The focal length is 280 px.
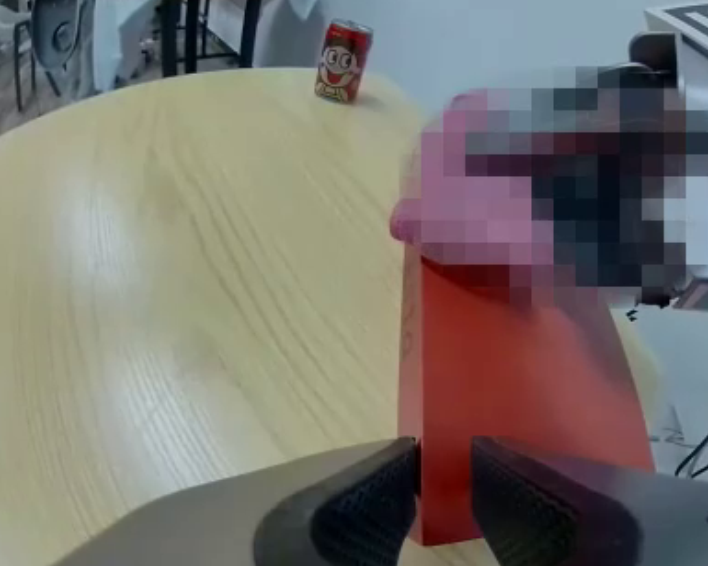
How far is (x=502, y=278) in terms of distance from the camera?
14.7 cm

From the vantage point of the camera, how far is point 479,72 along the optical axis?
721 mm

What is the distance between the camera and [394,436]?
121 mm

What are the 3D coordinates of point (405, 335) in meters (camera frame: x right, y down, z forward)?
(0.026, 0.028, 0.144)

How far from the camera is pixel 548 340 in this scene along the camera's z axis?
0.13 meters

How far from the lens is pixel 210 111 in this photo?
0.823 ft

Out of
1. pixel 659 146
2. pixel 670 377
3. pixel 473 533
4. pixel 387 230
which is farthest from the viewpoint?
pixel 670 377

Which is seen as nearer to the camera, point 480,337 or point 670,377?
point 480,337

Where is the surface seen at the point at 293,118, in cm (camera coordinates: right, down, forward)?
(-6.7, -16.3, 26.8)

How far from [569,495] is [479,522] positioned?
6.3 centimetres

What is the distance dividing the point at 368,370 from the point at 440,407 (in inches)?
1.69

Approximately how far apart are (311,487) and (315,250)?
0.437 feet

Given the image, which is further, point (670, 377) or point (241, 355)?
point (670, 377)

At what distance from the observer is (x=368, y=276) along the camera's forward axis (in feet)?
0.57

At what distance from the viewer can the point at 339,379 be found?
13.4 cm

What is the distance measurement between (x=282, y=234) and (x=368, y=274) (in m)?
0.06

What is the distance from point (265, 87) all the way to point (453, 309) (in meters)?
0.34

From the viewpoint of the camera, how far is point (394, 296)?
0.553 ft

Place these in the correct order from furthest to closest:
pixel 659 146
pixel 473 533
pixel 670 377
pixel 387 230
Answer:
pixel 670 377 > pixel 387 230 > pixel 473 533 > pixel 659 146

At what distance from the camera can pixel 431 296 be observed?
5.16 inches

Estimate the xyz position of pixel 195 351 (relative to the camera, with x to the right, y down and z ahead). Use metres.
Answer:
(-0.077, 0.031, 0.131)

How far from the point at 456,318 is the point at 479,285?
1.12 inches

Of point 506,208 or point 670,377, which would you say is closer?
point 506,208
